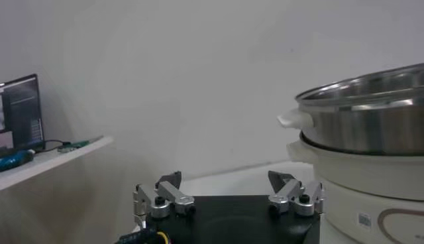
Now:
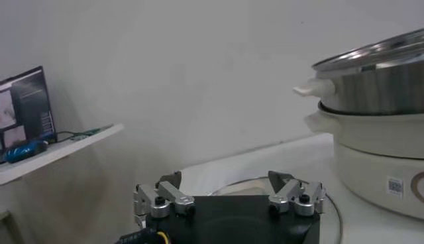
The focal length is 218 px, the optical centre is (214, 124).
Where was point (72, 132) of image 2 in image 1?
[61, 141]
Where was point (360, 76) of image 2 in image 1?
[337, 115]
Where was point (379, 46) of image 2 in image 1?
[358, 81]
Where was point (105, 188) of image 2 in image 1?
[91, 198]
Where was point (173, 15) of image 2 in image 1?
[169, 34]
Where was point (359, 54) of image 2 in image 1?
[340, 87]
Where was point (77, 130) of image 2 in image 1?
[67, 140]
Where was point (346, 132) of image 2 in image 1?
[323, 164]
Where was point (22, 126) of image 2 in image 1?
[10, 132]
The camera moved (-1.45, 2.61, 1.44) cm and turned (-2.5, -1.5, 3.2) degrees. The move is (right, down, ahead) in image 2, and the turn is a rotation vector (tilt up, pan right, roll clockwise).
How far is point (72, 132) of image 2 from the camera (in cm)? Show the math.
Same point in image 1: (61, 141)
Lens distortion: small
With the camera's turn undone = (61, 141) rotated by (2.5, 1.5, -3.2) degrees = (71, 139)
Parallax in y = 139 − 132 = 7 px, too small to triangulate
Depth by eye ≈ 77.2 cm
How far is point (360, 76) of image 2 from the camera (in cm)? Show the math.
Same point in image 1: (337, 115)
Lens distortion: small
With the camera's turn undone = (337, 115) rotated by (2.5, 1.5, -3.2) degrees = (344, 98)
Parallax in y = 98 − 76 = 22 px
Pixels from centre = 98 − 124 = -26 px
Depth = (focal length × move down − pixels from centre × move ahead) ÷ parallax = (218 × 2.61 − (-26) × 1.44) ÷ 22 = (568.98 − (-37.44)) ÷ 22 = 606.42 ÷ 22 = 27.6 cm
